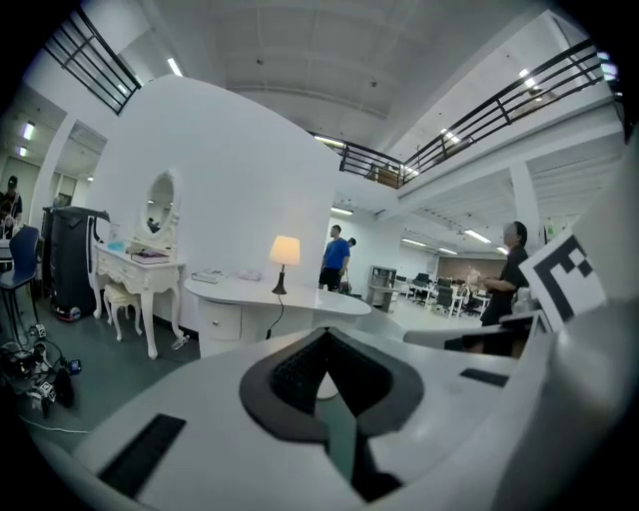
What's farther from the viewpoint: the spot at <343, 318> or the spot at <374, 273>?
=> The spot at <374, 273>, it's more distant.
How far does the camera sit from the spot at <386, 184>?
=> Somewhere near 3.25 m.
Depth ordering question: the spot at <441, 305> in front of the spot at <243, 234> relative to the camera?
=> No
